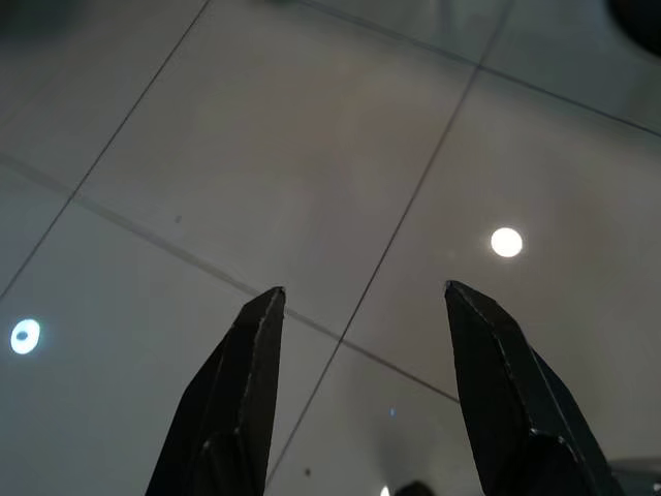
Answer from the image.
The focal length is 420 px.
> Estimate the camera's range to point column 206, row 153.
839 mm.
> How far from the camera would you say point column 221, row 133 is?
842 mm.
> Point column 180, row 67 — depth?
874 mm.
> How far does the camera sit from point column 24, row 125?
893 mm.
